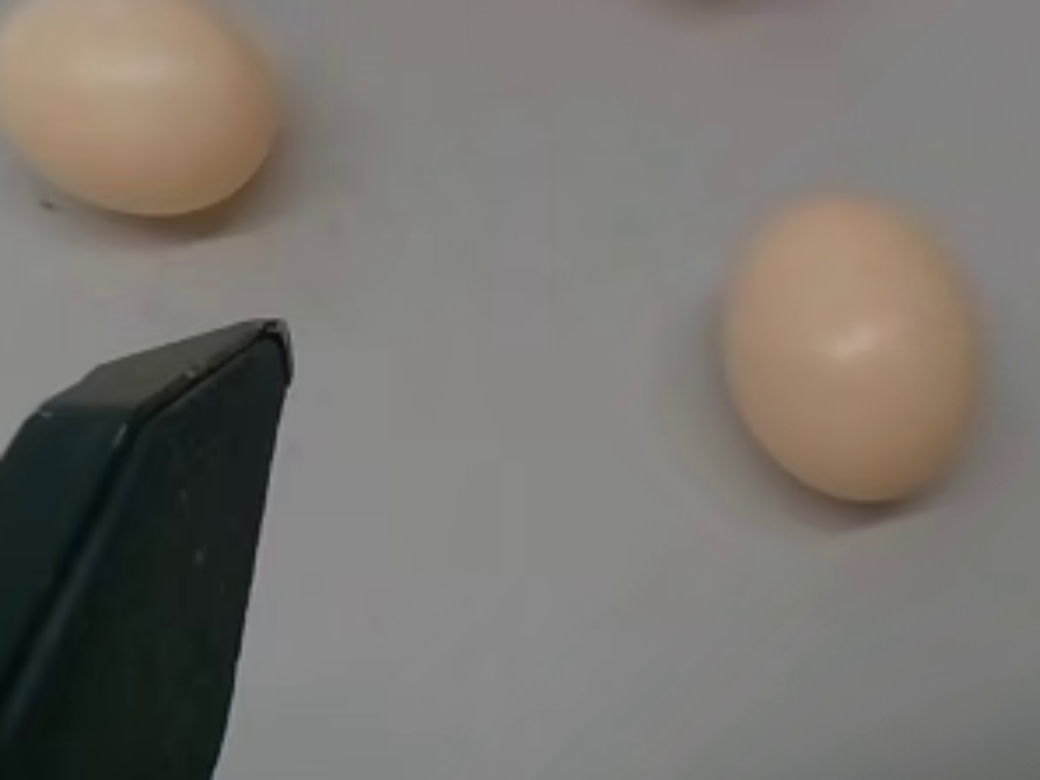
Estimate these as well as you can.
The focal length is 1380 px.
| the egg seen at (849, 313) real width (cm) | 3.8 |
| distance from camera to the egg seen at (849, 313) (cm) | 19.6 |
